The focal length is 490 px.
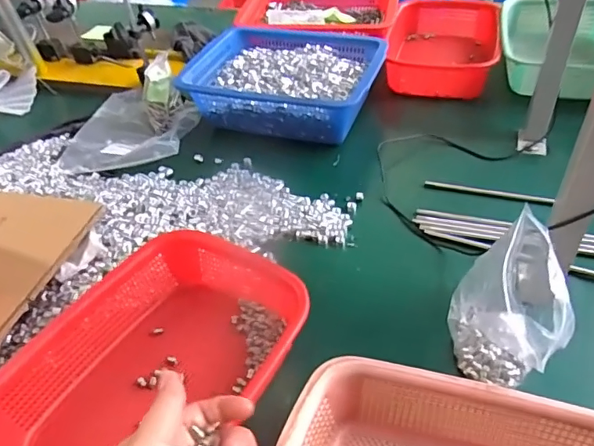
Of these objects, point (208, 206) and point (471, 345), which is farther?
point (208, 206)

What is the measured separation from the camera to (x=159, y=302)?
565 millimetres

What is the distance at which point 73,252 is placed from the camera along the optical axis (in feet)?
2.038

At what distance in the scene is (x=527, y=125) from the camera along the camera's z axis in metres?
0.765

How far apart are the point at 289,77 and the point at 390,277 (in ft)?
1.371

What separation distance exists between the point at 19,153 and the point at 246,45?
17.43 inches

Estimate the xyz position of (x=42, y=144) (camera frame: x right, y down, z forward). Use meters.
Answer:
(-0.427, -0.131, 0.854)

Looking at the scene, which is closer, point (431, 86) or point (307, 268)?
point (307, 268)

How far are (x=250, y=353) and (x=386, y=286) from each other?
184mm

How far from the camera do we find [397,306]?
0.565 meters

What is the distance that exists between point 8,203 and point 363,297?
0.497 metres

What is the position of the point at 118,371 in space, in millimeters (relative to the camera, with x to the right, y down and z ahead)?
(-187, 156, 526)

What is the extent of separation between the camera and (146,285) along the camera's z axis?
554mm

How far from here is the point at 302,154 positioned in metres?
0.801

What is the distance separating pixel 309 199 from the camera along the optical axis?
2.297 ft

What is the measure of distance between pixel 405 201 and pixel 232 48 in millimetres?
470

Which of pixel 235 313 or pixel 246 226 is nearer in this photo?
pixel 235 313

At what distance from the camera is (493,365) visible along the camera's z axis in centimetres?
47.6

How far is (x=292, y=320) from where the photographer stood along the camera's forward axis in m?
0.473

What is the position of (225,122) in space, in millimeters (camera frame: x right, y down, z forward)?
(-120, -170, 851)

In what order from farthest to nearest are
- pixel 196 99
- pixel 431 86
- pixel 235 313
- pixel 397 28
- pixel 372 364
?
pixel 397 28, pixel 431 86, pixel 196 99, pixel 235 313, pixel 372 364

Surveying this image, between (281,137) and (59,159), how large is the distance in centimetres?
35.5

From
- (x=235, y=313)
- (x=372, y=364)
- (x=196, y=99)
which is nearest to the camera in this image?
(x=372, y=364)
